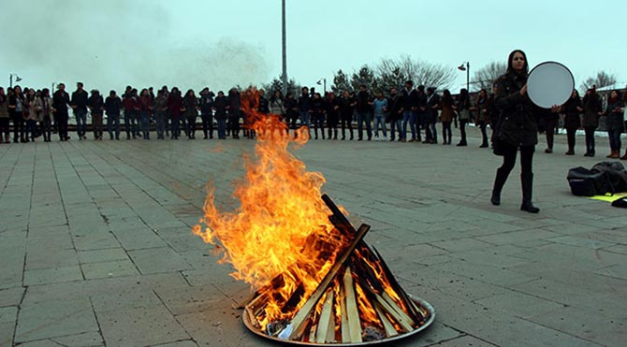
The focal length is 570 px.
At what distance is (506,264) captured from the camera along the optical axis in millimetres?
4938

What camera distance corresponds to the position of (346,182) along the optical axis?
1034cm

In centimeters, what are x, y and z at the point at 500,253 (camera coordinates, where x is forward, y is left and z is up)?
(530, -174, -75)

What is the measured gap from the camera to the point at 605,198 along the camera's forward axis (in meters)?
8.54

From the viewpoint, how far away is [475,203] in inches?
319

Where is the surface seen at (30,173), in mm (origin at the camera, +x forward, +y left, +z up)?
(11828, 5889, 0)

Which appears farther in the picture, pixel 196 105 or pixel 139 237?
pixel 196 105

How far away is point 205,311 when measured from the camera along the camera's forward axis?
3.82 meters

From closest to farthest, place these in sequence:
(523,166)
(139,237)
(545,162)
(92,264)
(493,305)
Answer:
(493,305) < (92,264) < (139,237) < (523,166) < (545,162)

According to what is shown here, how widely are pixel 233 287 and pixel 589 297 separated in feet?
8.47

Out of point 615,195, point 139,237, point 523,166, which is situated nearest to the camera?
point 139,237

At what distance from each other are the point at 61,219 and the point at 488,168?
8.93 meters

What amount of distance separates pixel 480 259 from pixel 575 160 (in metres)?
10.9

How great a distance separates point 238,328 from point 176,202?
496 cm

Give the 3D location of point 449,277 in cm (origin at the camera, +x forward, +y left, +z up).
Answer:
(457, -109, -83)

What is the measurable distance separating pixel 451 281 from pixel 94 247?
345 cm

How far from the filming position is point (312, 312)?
10.9 ft

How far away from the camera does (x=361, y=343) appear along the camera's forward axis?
313 centimetres

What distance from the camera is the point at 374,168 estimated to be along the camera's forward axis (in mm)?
12594

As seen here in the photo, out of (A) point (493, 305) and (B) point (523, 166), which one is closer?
(A) point (493, 305)

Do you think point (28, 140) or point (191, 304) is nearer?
point (191, 304)

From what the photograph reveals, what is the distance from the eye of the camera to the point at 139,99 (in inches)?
914

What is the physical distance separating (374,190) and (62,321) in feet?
20.9
